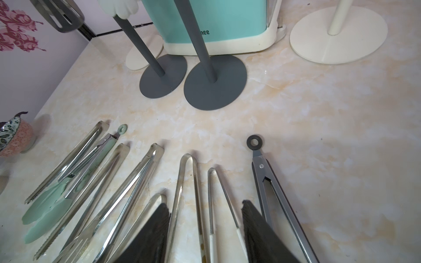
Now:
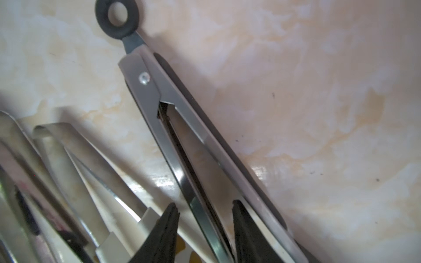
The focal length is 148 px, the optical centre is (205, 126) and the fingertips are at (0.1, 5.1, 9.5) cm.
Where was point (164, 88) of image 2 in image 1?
[267, 172]
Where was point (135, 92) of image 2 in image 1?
[256, 169]
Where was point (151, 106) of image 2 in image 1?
[261, 177]
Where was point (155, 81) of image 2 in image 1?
[264, 168]
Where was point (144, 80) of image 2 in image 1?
[261, 166]
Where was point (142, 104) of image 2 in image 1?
[257, 175]
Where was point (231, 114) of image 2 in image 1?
[295, 196]
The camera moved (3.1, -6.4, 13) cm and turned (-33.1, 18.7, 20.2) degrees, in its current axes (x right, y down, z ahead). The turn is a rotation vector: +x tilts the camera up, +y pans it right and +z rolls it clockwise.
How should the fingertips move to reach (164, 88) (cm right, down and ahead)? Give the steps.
Match in image 1: (267, 172)
Lens distortion: small
Without the rotation = (267, 172) rotated by (33.1, -18.7, -20.2) degrees = (212, 70)
Parallax in x = 212 - 164 = 48 px
Pixels from centre = 212 - 205 = 7 px
Depth = (focal length × move right - pixels from centre × move ahead) / parallax = (148 × 3.1 - 7 × 13) / 48 = (458.8 - 91) / 48 = 367.8 / 48 = 7.7 cm
Right of the camera ≈ -2.1 cm
Down from the camera ≈ -1.8 cm
From the fingertips = (right, down, depth) - fingertips = (-2.1, -1.8, 7.7) - (0.1, 5.1, 9.5) = (-2.2, -6.9, -1.8) cm
Would closing now pinch that exact spot? no
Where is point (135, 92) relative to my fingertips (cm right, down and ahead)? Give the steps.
Match in image 1: (256, 169)
Lens distortion: small
Without the rotation = (256, 169) rotated by (33.1, -18.7, -20.2) degrees = (202, 71)
Parallax in x = 202 - 135 = 67 px
Pixels from centre = 202 - 205 = -3 px
Depth = (focal length × move right - pixels from centre × move ahead) / parallax = (148 × 3.1 - (-3) × 13) / 67 = (458.8 - (-39)) / 67 = 497.8 / 67 = 7.4 cm
Right of the camera = (x - centre x) × depth / focal length = (135 - 205) × 7.4 / 148 = -3.5 cm
Down from the camera = (y - centre y) × depth / focal length = (92 - 126) × 7.4 / 148 = -1.7 cm
From the fingertips = (right, down, depth) - fingertips = (-3.5, -1.7, 7.4) - (0.1, 5.1, 9.5) = (-3.6, -6.8, -2.1) cm
Would closing now pinch that exact spot? no
